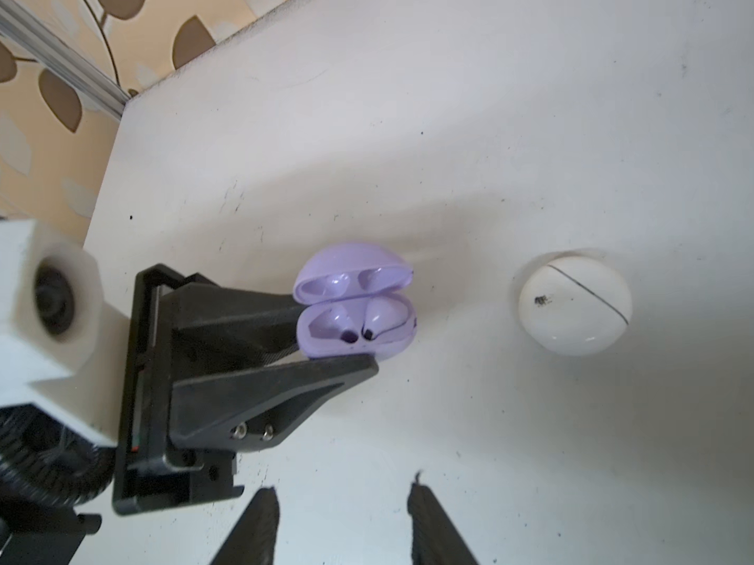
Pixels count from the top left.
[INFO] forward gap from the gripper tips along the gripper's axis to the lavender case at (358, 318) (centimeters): 6.1
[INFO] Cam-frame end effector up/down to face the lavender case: up
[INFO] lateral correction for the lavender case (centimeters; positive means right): 0.9
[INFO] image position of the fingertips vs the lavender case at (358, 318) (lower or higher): lower
